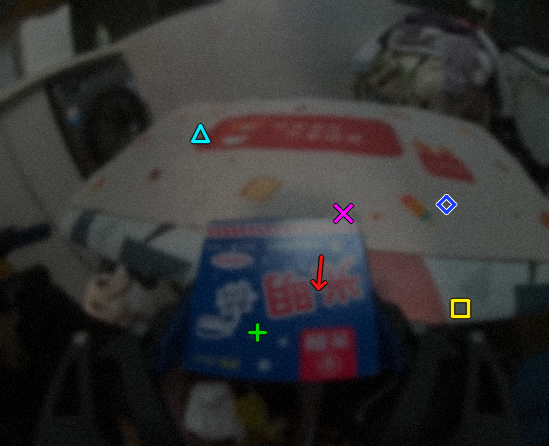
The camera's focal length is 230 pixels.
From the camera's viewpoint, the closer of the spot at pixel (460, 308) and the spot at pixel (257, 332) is the spot at pixel (257, 332).
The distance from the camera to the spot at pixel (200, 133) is 0.450 m.
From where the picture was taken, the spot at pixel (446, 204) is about 0.217 m away.
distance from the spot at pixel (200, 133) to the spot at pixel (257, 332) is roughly 0.463 m
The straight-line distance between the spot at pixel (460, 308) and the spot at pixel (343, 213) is 0.153 m.
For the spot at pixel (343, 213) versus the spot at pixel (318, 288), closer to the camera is the spot at pixel (318, 288).
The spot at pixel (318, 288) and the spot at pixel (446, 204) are 0.231 m apart.
